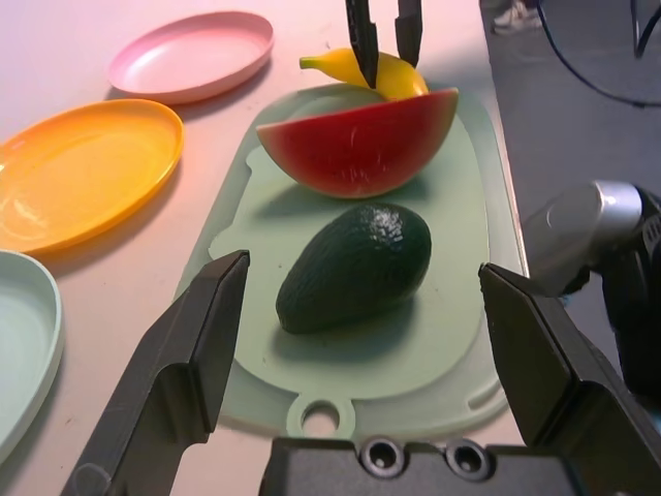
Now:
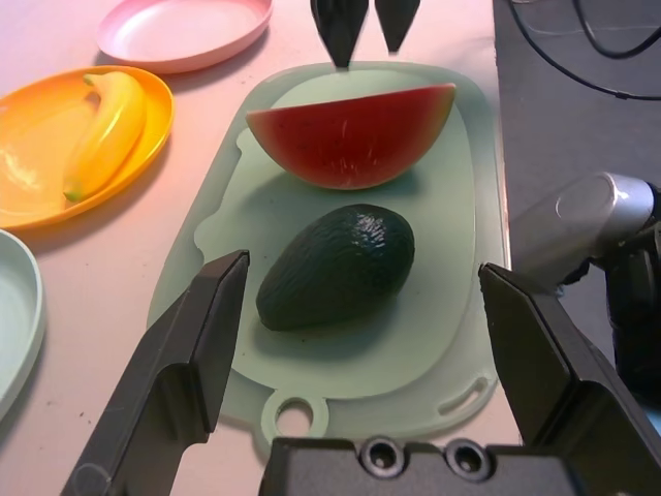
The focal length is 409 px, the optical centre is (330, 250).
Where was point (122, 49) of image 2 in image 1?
[133, 83]
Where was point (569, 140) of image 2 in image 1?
[567, 157]
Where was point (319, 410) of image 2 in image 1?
[345, 412]
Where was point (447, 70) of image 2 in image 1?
[446, 85]
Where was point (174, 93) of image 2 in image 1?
[183, 121]
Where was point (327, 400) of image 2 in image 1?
[353, 401]
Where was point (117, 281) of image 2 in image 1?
[134, 298]
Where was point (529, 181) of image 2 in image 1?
[531, 199]
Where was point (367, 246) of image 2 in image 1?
[385, 240]
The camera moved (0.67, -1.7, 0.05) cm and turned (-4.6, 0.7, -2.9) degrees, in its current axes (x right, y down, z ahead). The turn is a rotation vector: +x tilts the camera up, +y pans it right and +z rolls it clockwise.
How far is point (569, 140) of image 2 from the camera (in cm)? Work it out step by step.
Match in image 1: (567, 157)
Lens distortion: small
Without the rotation = (567, 157) rotated by (4.6, -0.7, 2.9) degrees = (570, 135)
Shift in y = 135 - 140 = -5 px, too small to triangulate
Estimated depth ~ 152.3 cm
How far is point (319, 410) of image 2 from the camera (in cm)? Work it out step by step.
Match in image 1: (345, 412)
Lens distortion: small
Without the rotation = (345, 412) rotated by (4.6, -0.7, 2.9) degrees = (332, 375)
Shift in y = 375 - 410 = -35 px
Pixels from centre = 375 - 250 = 125 px
Depth = (focal length * move down - pixels from centre * move ahead) / shift = (409 * (-1.7) - 125 * 0.05) / (-35) = (-695.3 - 6.25) / (-35) = -701.55 / (-35) = 20.0 cm
